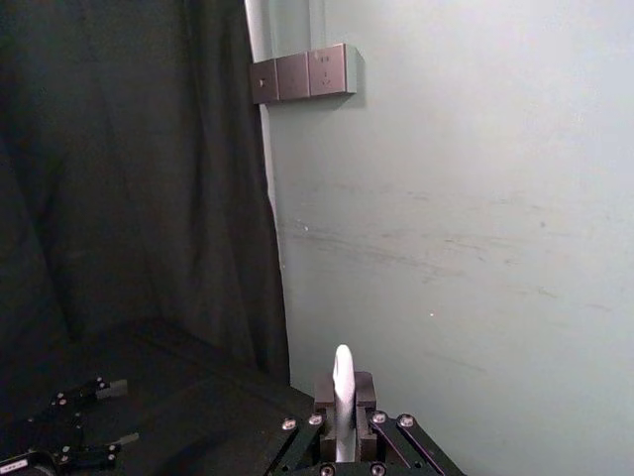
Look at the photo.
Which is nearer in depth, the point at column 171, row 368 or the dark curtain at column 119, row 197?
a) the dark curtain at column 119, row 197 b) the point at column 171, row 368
b

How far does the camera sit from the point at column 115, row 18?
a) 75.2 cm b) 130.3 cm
a

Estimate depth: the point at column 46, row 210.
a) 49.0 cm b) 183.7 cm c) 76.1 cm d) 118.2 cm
c

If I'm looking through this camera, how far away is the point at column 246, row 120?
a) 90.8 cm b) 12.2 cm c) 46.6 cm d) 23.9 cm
a

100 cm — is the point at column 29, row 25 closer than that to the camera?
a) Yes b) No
a

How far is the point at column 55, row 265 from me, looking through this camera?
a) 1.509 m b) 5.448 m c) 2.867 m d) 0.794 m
d

